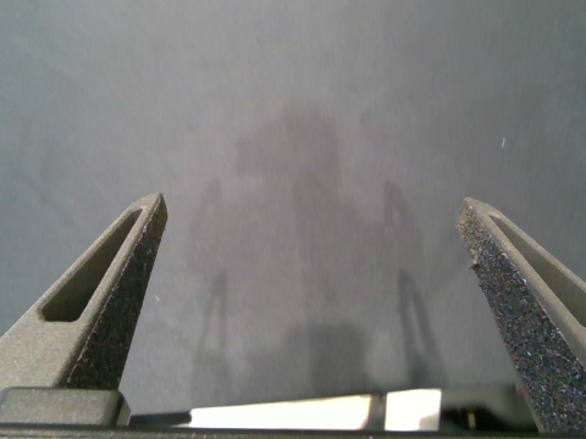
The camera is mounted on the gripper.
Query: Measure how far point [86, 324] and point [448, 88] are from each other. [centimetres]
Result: About 23.6 cm apart.
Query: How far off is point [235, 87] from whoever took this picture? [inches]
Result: Approximately 9.8 in.
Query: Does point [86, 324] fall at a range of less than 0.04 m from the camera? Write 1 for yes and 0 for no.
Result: 0
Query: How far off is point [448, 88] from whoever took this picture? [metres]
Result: Somewhere near 0.242 m.
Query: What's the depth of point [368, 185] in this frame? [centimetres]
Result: Roughly 22.9 cm.
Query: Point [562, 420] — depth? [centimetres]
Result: Maybe 8.1 cm.
